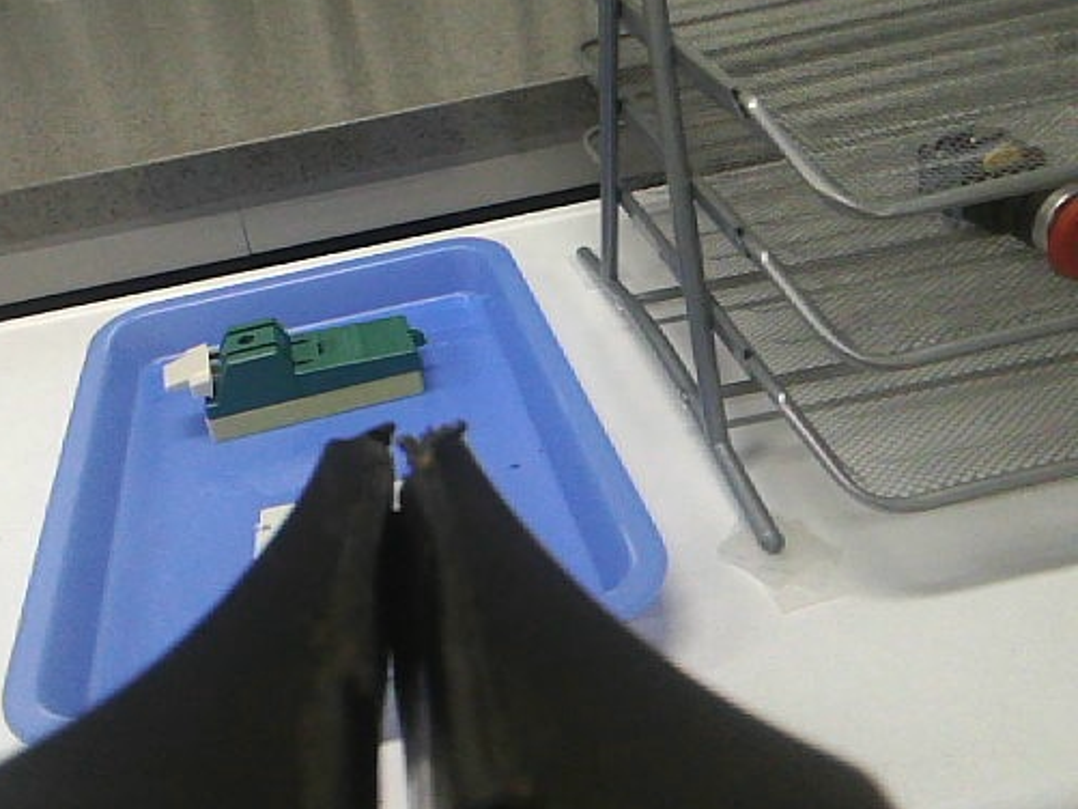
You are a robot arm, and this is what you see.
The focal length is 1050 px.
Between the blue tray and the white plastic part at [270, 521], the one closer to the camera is the white plastic part.
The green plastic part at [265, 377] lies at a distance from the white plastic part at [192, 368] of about 4.1 centimetres.
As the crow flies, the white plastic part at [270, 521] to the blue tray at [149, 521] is 9.7 centimetres.
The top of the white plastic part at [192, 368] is 4.3 centimetres above the table.
